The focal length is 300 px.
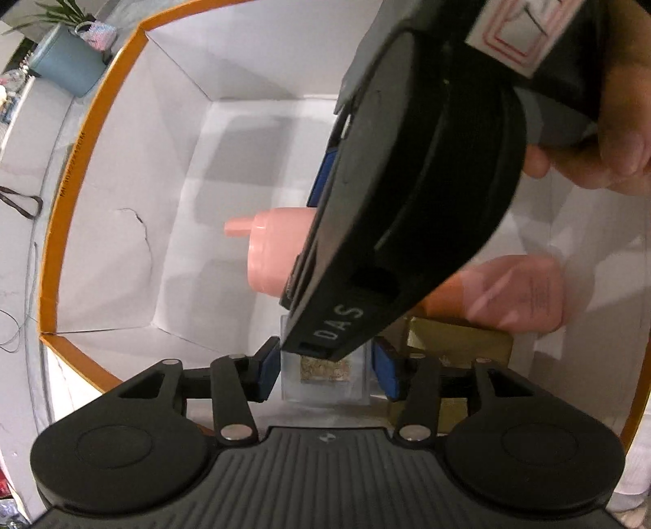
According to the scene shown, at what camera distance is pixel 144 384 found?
0.078m

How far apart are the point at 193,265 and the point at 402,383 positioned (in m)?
0.150

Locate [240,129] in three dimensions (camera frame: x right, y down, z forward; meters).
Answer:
(-0.060, -0.099, 0.189)

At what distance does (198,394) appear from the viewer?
0.303 feet

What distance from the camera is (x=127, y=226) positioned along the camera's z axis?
0.176 m

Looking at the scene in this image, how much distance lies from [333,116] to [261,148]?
0.051 m

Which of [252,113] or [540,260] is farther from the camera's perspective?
[252,113]

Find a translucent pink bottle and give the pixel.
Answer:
(517, 293)

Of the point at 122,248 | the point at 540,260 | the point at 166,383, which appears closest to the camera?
the point at 166,383

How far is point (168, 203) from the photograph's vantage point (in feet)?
0.642

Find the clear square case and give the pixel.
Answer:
[326, 377]

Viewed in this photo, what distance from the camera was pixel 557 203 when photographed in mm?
143

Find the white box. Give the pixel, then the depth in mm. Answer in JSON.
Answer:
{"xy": [81, 171], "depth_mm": 129}

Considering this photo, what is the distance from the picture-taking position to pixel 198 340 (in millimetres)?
185

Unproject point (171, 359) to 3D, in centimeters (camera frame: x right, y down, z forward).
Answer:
(-5.5, 3.2, 9.6)

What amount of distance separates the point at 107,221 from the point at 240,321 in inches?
4.36

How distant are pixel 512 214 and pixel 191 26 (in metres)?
0.219

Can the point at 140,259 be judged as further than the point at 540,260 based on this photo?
Yes

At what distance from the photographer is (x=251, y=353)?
17.5 cm

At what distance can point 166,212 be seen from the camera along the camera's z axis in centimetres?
19.5
